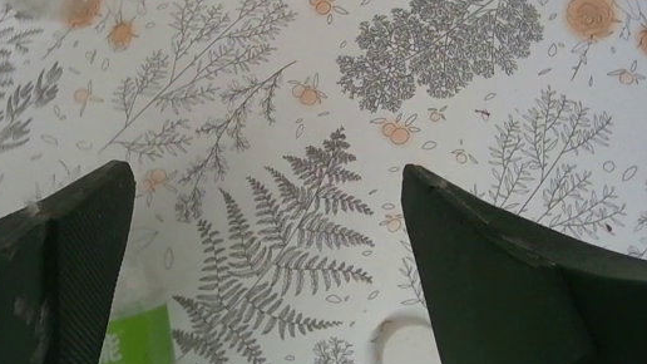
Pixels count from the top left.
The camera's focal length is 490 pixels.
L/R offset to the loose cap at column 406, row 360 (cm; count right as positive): 7.5
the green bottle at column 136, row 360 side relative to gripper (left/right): left
